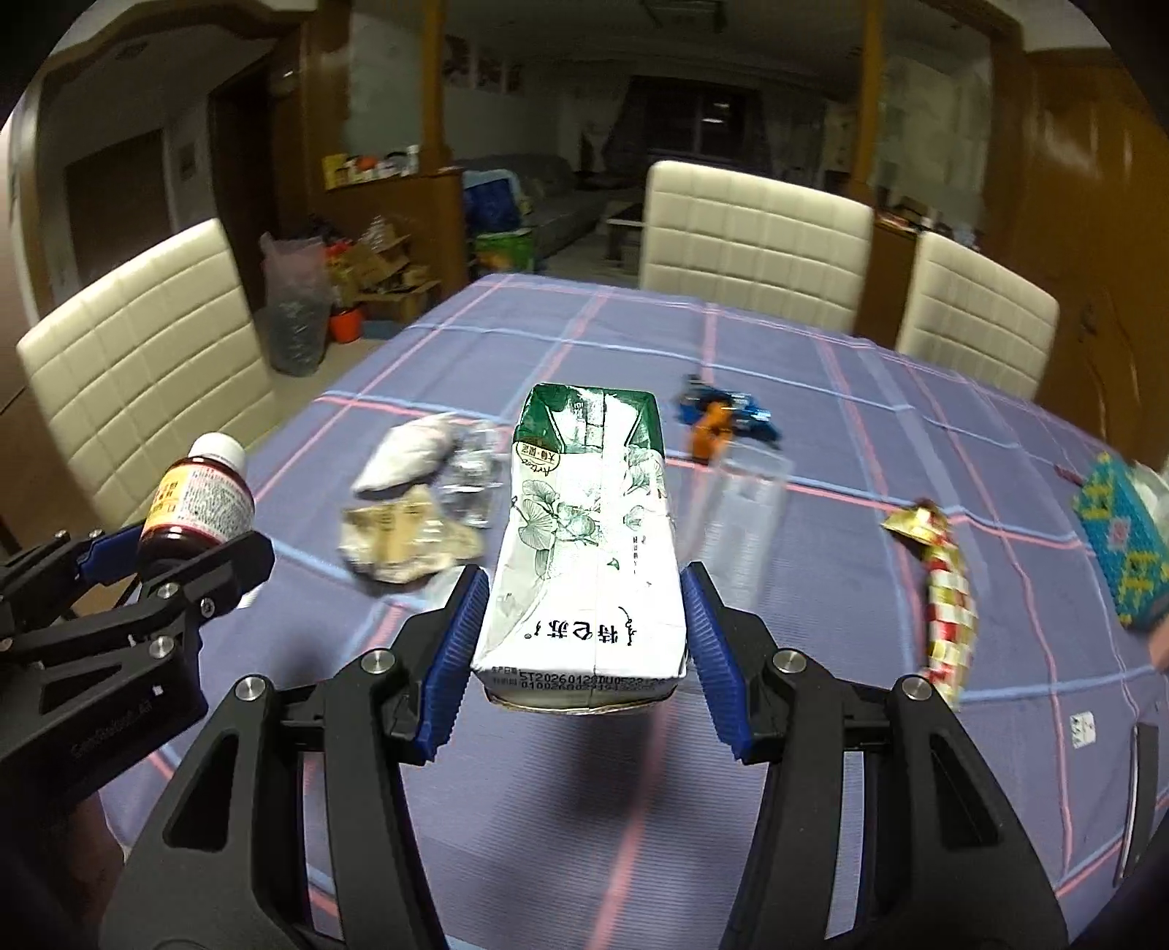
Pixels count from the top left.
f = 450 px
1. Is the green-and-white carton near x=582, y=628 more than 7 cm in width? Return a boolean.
False
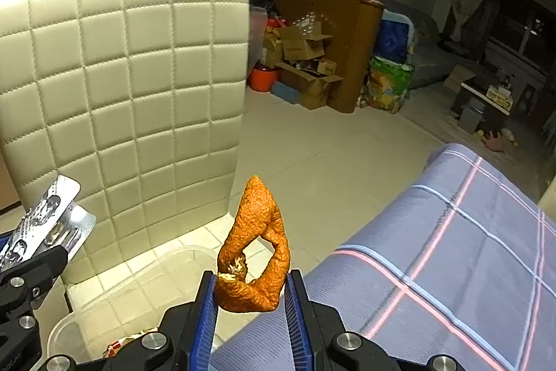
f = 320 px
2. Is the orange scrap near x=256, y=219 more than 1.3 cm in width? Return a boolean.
True
